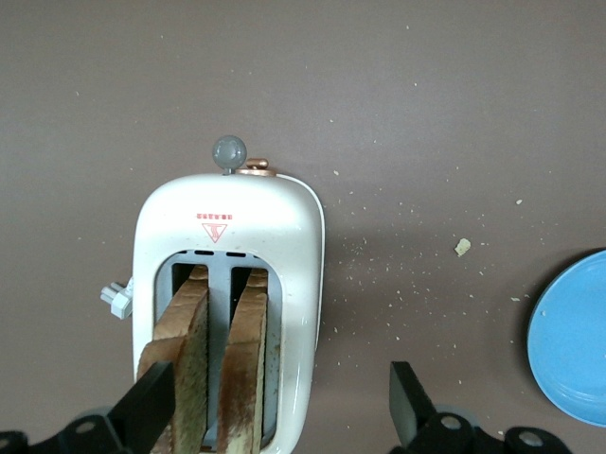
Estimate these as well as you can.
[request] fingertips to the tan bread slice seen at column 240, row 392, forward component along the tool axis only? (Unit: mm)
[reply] Around 15mm forward.
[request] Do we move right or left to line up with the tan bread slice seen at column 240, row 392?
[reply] Easy: left.
